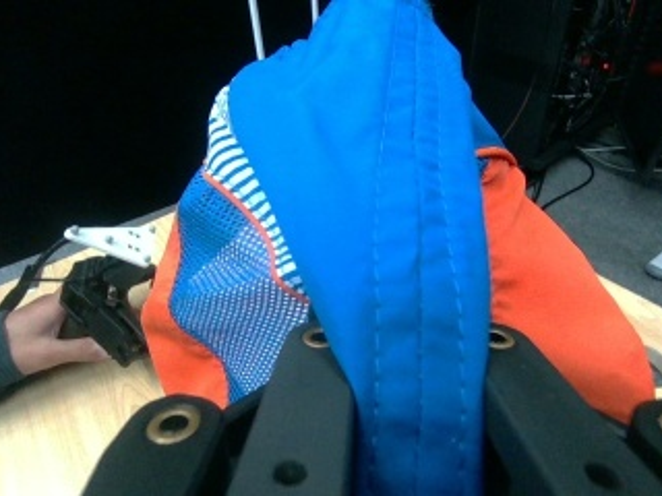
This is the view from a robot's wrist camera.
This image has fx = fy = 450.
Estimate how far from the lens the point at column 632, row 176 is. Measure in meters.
1.8 m
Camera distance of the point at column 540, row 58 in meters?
1.5 m
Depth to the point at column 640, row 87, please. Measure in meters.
1.7 m
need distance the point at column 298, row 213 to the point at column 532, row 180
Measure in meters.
1.9 m
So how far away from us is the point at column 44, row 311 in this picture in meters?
0.4 m
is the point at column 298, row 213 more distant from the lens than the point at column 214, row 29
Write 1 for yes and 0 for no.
0
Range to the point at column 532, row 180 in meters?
1.8 m
